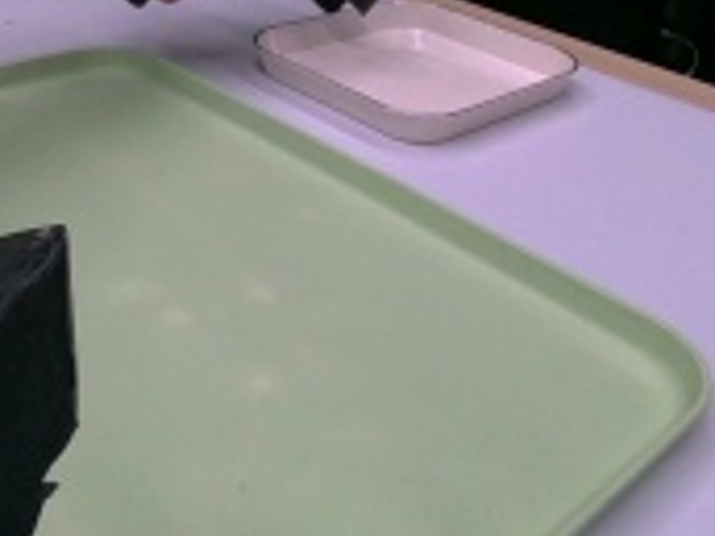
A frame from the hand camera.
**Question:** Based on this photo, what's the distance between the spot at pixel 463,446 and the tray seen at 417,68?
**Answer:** 0.321 meters

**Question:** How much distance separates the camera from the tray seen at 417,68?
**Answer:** 0.550 meters

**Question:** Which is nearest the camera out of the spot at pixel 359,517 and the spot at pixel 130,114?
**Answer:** the spot at pixel 359,517

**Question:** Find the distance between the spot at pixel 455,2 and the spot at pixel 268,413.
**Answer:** 0.511 meters

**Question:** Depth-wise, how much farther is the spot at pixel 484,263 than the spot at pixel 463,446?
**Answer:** 0.081 meters

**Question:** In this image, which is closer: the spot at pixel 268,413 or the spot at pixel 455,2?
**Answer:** the spot at pixel 268,413

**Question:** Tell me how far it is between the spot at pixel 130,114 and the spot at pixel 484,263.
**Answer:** 0.206 meters

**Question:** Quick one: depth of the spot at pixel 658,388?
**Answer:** 0.311 meters

